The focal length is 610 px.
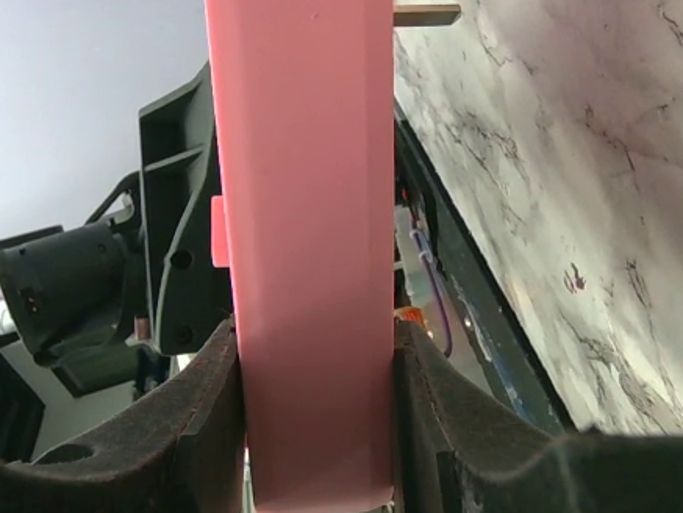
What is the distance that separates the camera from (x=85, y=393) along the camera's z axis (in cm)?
359.2

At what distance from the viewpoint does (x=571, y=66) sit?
0.16m

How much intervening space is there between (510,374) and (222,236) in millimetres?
319

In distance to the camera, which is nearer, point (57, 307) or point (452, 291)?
point (57, 307)

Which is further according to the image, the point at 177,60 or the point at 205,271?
the point at 177,60

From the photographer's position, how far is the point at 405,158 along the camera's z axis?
54.6 cm

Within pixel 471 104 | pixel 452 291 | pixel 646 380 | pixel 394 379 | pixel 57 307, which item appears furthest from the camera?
pixel 452 291

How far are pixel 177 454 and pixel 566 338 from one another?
0.20 m

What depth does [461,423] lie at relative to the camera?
8.2cm

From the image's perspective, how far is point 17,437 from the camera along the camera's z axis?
11.117ft

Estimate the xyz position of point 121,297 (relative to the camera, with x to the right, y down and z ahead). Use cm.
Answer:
(-11.4, 2.1, 32.1)

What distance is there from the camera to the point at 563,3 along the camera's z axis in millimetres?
153

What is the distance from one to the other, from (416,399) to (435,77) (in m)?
0.28

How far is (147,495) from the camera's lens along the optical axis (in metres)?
0.07

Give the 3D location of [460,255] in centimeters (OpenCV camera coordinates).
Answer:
(8.9, -0.1, 45.9)

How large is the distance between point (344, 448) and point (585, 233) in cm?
11.0

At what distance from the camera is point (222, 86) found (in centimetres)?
9.6

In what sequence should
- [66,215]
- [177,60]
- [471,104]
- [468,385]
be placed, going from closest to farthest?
[468,385] → [471,104] → [177,60] → [66,215]

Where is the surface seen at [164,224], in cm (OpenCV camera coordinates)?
(-7.3, -1.3, 25.5)

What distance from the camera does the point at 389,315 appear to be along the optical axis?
0.367ft

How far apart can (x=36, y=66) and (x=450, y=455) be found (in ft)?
2.72

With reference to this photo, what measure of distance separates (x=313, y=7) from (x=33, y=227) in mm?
916

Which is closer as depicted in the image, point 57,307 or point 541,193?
point 541,193
